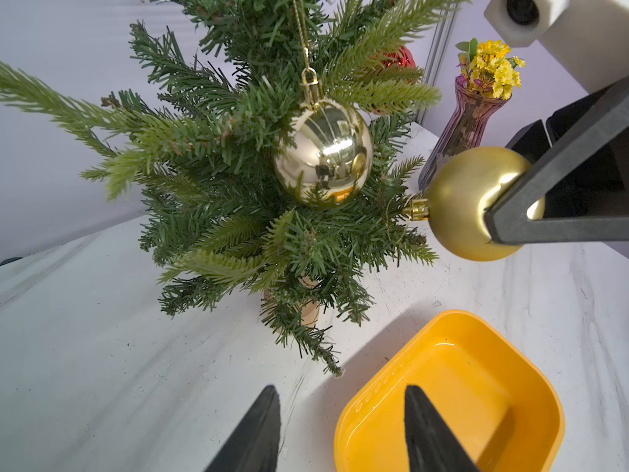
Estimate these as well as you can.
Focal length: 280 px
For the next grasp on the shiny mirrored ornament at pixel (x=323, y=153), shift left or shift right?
left

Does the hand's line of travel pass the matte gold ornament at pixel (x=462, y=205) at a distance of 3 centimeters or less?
no

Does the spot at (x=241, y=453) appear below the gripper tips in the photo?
yes

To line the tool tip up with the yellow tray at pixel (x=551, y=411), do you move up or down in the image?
down

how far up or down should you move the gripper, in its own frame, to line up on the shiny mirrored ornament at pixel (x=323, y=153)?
6.2 centimeters up

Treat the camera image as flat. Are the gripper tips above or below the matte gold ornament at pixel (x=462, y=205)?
below

